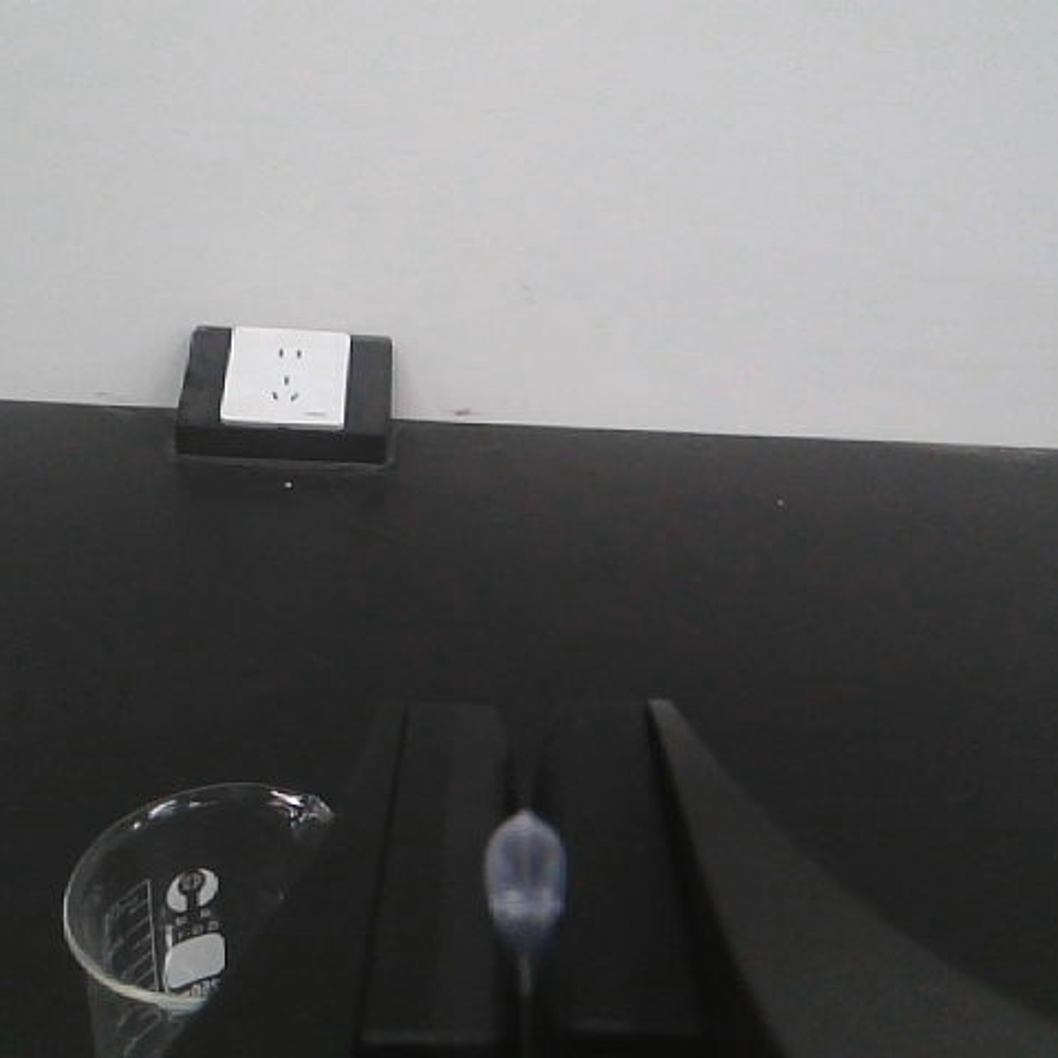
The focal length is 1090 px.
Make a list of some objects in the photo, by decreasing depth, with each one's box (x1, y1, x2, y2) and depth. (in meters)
white power outlet box: [220, 326, 350, 430], 0.777 m
clear measuring cup: [64, 782, 333, 1058], 0.322 m

